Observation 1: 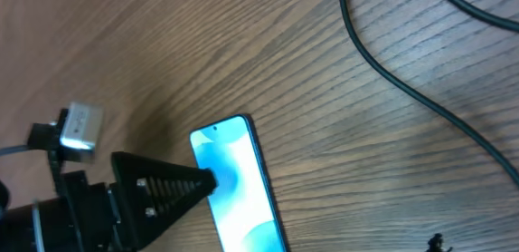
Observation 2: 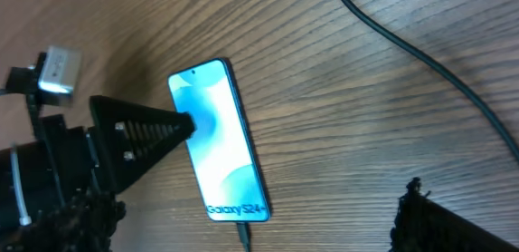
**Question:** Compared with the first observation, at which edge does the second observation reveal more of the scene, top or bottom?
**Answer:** bottom

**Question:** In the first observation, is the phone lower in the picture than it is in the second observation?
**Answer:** yes

